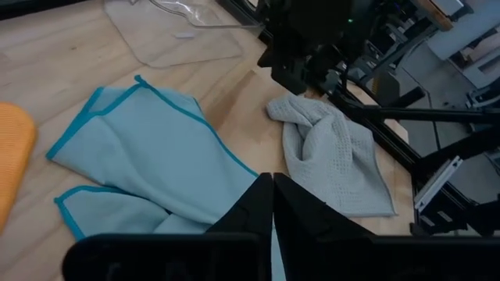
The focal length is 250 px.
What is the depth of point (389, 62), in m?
2.15
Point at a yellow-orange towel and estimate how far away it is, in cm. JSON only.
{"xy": [18, 129], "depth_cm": 24.4}
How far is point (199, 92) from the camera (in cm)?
40.4
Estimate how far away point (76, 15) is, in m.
0.35
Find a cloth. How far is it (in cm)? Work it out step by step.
Location: (329, 144)
Edges: (311, 99), (352, 216)
Size in pixels = sqrt((352 - 311)^2 + (216 - 99)^2) = 124 px
Real size: about 23.5 cm
Distance = focal length * real size / size in pixels = 250 * 23.5 / 124 = 47.4 cm
